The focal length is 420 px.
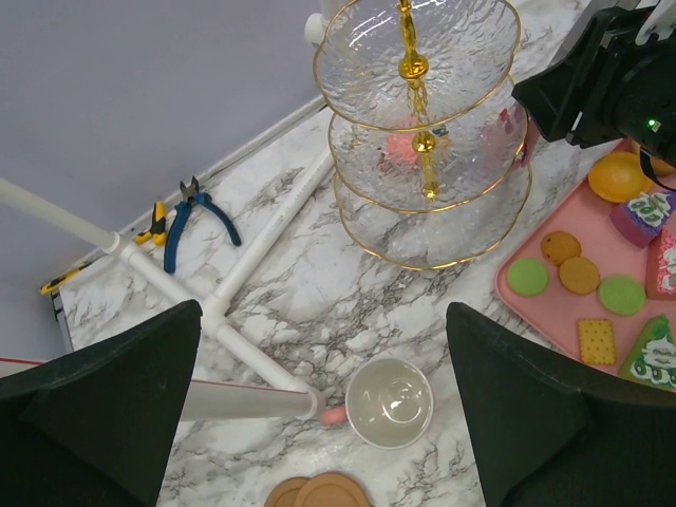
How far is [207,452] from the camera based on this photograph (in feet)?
1.682

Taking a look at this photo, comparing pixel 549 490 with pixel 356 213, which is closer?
pixel 549 490

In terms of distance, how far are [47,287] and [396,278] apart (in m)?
0.581

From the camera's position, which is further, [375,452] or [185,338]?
[375,452]

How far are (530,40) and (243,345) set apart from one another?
577 mm

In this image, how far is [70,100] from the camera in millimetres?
478

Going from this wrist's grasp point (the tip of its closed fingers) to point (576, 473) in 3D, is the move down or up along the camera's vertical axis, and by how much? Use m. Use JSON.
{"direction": "down", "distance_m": 0.017}

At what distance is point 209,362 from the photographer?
551 mm

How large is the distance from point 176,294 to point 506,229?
1.450 feet

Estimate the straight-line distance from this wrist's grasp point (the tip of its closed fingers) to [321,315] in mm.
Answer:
387

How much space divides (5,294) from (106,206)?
20.6cm

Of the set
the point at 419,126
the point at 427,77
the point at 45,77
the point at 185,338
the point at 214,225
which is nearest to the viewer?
the point at 185,338

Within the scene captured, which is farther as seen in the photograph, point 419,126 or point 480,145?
point 480,145

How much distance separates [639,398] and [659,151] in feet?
0.967

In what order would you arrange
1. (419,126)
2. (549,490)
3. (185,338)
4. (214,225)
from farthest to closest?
(214,225) → (419,126) → (185,338) → (549,490)

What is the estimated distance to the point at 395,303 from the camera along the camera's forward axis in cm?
51.2

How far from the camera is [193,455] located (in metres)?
0.516

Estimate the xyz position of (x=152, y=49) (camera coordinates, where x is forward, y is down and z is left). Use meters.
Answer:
(0.479, -0.245, 0.221)

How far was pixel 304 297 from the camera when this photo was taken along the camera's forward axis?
0.546m

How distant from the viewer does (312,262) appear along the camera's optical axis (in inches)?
22.02

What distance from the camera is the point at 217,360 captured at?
1.804 ft

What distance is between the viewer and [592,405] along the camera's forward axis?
0.064 metres

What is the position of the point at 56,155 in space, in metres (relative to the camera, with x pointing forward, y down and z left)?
(0.521, -0.131, 0.363)

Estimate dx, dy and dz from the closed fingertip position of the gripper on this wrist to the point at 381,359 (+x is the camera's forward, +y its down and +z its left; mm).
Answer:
(244, 77, -45)

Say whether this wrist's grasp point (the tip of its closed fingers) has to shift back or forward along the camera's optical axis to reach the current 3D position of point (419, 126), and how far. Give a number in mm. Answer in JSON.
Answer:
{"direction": "forward", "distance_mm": 164}

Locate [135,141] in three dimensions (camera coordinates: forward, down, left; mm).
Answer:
(560, -160, 281)

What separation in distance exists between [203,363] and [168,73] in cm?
37.5
